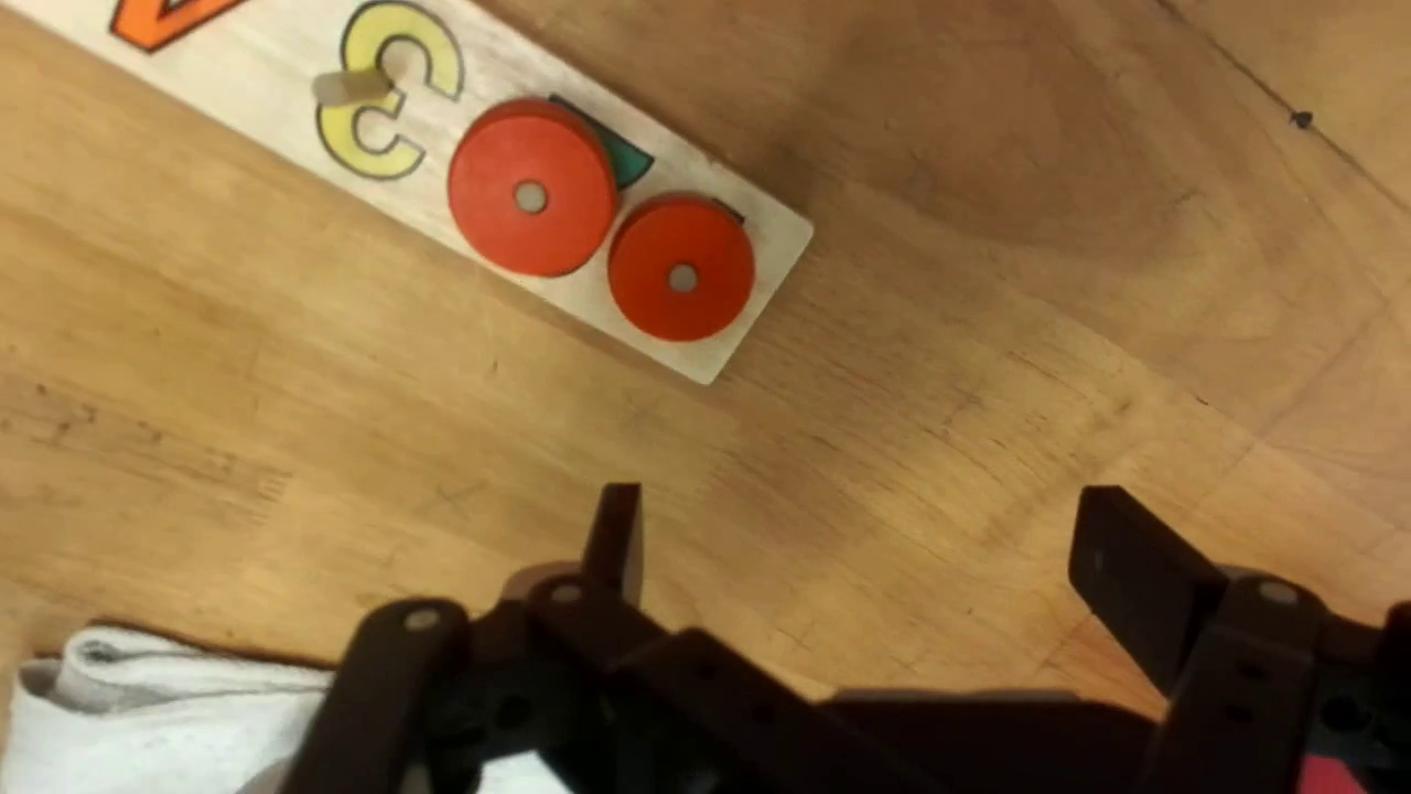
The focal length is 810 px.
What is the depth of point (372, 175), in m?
0.203
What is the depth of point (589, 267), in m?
0.217
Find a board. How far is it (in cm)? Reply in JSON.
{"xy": [233, 53], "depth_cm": 18.8}
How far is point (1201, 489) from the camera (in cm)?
27.2
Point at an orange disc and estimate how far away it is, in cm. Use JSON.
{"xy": [531, 185], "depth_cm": 17.9}
